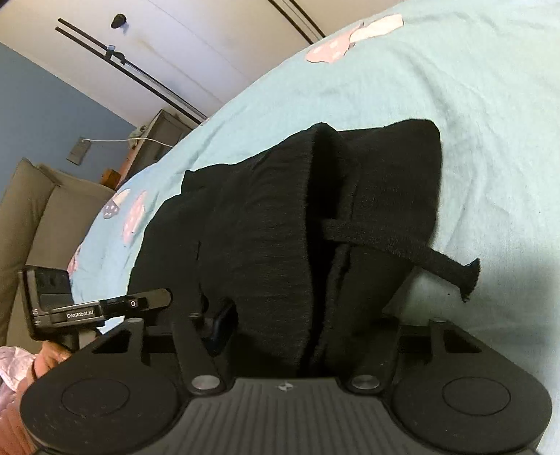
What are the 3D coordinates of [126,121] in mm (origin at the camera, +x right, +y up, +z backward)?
(-1026, 725, -1497)

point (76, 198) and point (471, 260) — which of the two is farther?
point (76, 198)

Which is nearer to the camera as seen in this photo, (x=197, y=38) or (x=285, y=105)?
(x=285, y=105)

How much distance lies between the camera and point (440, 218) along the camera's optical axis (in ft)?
0.369

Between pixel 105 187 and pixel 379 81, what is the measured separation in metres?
1.352

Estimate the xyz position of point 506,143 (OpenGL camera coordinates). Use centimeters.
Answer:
(11.6, 4.6, -9.8)

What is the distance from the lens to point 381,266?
95mm

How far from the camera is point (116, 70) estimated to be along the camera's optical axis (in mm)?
1122

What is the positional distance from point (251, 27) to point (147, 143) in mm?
733

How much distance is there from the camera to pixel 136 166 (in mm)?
1133

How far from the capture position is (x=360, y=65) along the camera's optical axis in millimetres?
240

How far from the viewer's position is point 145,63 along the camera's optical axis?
42.62 inches

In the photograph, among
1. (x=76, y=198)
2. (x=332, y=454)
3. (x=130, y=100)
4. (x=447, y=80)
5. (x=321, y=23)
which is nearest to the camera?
(x=332, y=454)

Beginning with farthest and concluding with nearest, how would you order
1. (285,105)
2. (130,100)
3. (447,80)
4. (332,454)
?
(130,100) → (285,105) → (447,80) → (332,454)

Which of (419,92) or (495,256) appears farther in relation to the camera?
(419,92)

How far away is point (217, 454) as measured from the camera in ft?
0.114

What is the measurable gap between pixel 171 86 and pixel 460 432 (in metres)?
1.558

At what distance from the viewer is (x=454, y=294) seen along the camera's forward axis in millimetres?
97

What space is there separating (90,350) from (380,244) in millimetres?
106

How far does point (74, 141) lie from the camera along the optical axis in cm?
129.7

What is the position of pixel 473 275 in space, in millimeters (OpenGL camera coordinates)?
(82, -19, -92)

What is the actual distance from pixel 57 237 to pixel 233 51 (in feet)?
3.806

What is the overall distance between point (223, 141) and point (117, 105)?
151.7cm
